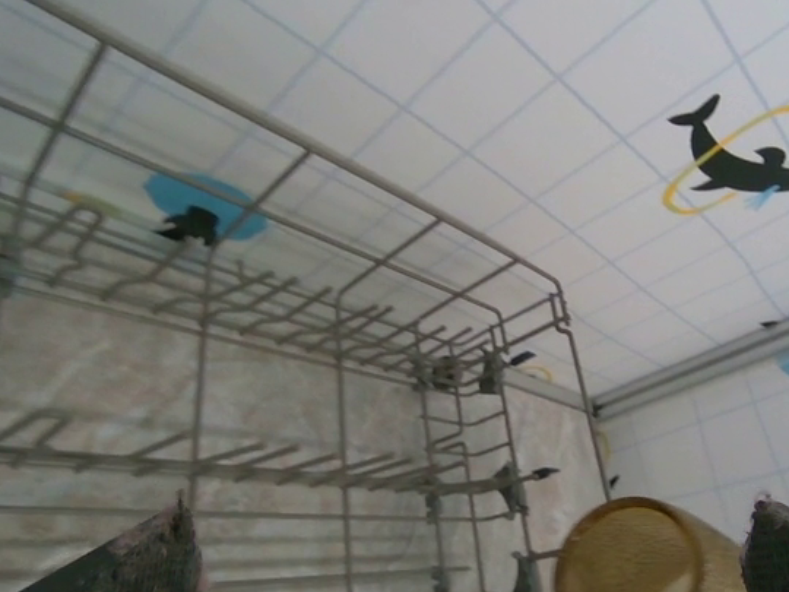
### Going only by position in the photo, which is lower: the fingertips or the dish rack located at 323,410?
The fingertips

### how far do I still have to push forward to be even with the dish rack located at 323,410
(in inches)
12.6in

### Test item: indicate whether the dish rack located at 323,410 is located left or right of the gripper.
Left

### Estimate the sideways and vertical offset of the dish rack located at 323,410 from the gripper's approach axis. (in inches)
Left by 4.7in, down by 7.7in

